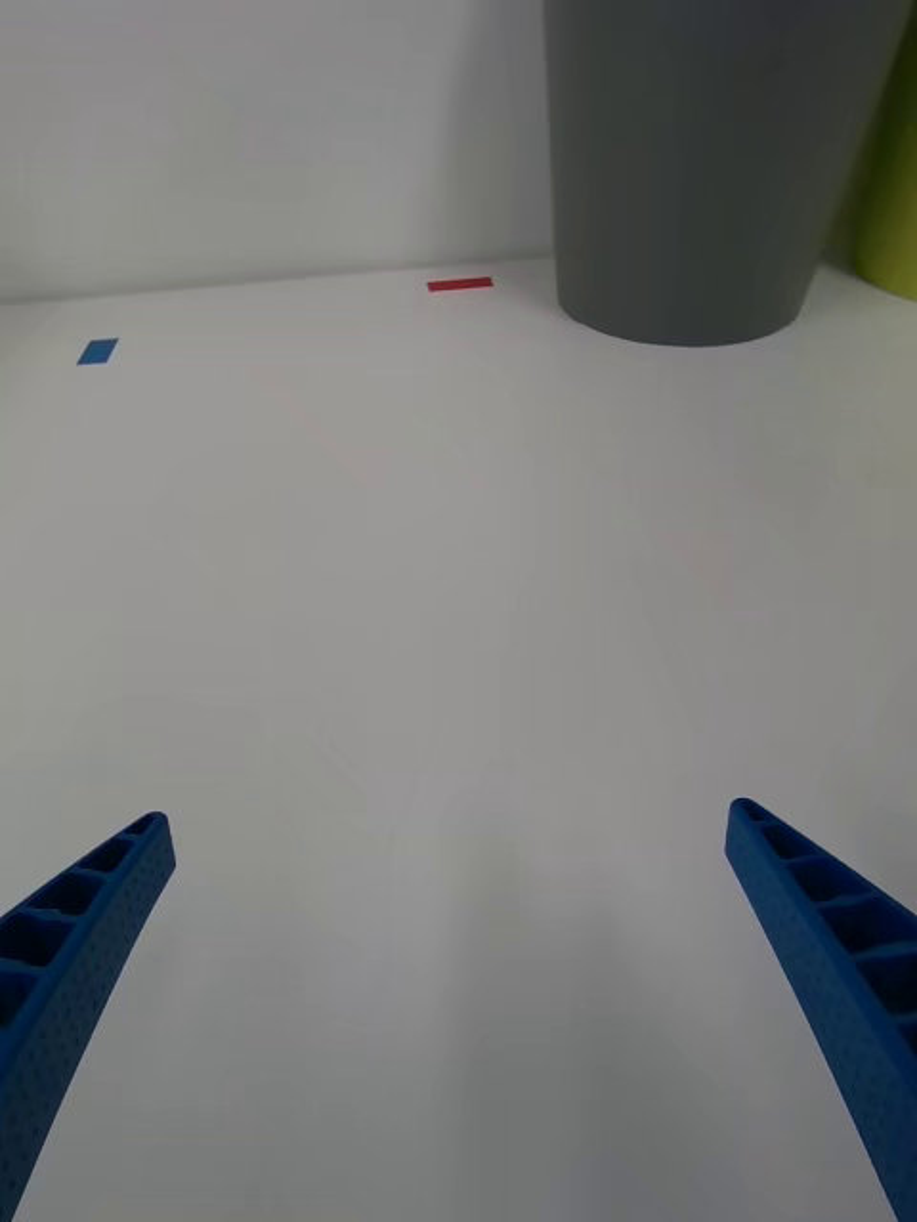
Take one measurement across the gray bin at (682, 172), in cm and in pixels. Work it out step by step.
True size: about 15.7 cm
Edges: (553, 172), (847, 172)
Apparent size = 847 - 553 = 294 px
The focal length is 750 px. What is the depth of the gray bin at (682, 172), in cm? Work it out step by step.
Distance = focal length * true size / apparent size = 750 * 15.7 / 294 = 40.1 cm
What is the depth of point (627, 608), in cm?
28.1
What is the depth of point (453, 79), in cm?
48.0
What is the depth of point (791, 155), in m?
0.370
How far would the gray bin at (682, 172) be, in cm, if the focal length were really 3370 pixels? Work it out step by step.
Distance = focal length * true size / apparent size = 3370 * 15.7 / 294 = 180.0 cm
